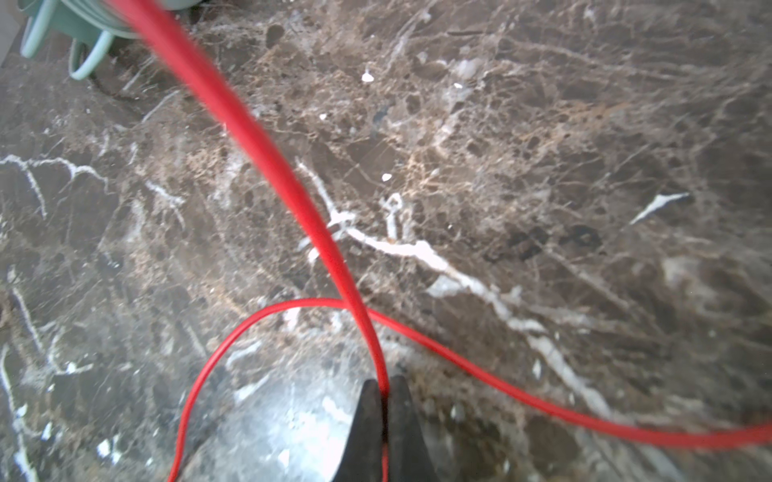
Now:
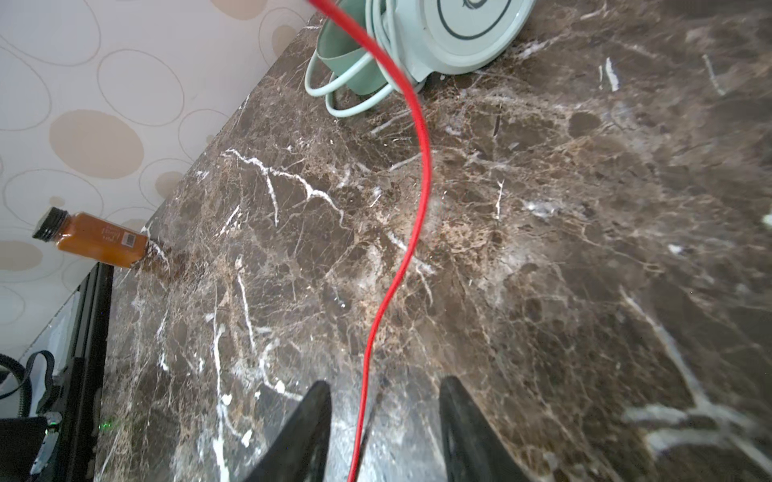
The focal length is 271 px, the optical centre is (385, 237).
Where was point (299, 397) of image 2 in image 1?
[90, 365]
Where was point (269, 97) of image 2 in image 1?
[16, 78]
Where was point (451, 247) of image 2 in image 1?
[194, 173]
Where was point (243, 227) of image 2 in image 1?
[10, 235]
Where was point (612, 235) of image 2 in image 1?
[291, 120]
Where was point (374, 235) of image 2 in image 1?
[135, 189]
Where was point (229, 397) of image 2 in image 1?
[24, 407]
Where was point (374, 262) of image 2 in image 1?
[138, 213]
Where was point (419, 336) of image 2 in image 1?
[177, 260]
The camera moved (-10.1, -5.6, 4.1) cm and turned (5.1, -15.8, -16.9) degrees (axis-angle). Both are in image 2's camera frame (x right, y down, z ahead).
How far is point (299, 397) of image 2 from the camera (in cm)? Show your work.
Match in image 1: (90, 365)
Lens distortion: small, but non-square pixels can throw off triangulation
Estimated depth: about 18.2 cm
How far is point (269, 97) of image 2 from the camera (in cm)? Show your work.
Match in image 1: (16, 78)
Lens distortion: small, but non-square pixels can throw off triangulation
Estimated depth: about 41.5 cm
